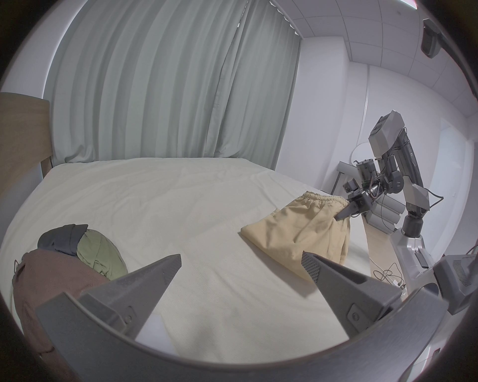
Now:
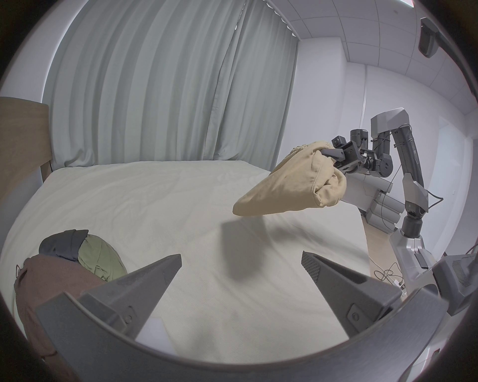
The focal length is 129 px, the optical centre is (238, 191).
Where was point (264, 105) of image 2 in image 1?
[266, 103]
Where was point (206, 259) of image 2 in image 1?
[206, 255]
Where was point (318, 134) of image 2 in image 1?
[319, 133]
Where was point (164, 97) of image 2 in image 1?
[165, 94]
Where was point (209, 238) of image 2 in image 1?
[210, 234]
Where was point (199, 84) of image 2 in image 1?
[201, 81]
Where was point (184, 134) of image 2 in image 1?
[185, 131]
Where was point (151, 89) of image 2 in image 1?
[153, 85]
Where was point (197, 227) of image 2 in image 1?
[198, 223]
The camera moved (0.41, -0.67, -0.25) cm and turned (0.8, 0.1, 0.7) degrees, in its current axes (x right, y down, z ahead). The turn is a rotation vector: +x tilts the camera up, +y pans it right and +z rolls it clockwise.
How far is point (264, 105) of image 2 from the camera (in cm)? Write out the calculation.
In image 1: (266, 103)
Lens distortion: too large to triangulate
Estimated depth ≈ 155.1 cm
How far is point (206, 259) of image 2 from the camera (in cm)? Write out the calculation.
In image 1: (206, 255)
Lens distortion: too large to triangulate
Estimated depth ≈ 27.6 cm
